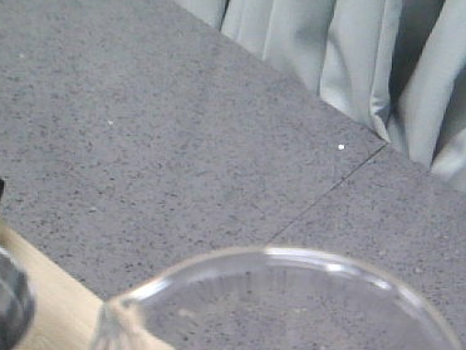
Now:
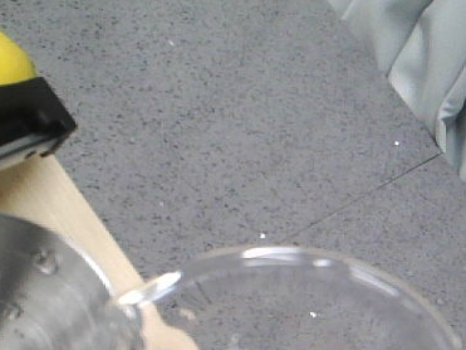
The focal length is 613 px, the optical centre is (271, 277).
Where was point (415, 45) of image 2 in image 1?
[332, 59]
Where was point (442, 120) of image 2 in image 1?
[376, 114]
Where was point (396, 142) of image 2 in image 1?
[340, 146]
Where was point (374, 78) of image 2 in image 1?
[306, 99]
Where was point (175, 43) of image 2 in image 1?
[113, 121]
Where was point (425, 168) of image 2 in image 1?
[374, 160]
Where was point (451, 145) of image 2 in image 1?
[395, 134]
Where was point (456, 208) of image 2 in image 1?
[414, 186]
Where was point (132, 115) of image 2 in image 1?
[88, 188]
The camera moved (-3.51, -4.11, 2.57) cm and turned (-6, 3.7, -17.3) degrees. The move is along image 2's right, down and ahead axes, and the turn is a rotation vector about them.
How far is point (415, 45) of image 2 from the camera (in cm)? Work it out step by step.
Same point in image 1: (332, 59)
Lens distortion: small
Corrected for the turn = (332, 59) rotated by (6, -3.7, 17.3) degrees = (368, 10)
Parallax in x = 368 - 415 = -47 px
Pixels from centre = 368 - 271 = 97 px
Depth = (focal length · move right - pixels from centre · move ahead) / parallax = (613 · (-3.51) - 97 · 2.57) / (-47) = (-2151.63 - 249.29) / (-47) = -2400.92 / (-47) = 51.1 cm
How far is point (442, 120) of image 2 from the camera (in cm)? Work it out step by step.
Same point in image 1: (376, 114)
Lens distortion: small
Corrected for the turn = (376, 114) rotated by (6, -3.7, 17.3) degrees = (393, 80)
Parallax in x = 393 - 442 = -49 px
Pixels from centre = 393 - 271 = 122 px
Depth = (focal length · move right - pixels from centre · move ahead) / parallax = (613 · (-3.51) - 122 · 2.57) / (-49) = (-2151.63 - 313.54) / (-49) = -2465.17 / (-49) = 50.3 cm
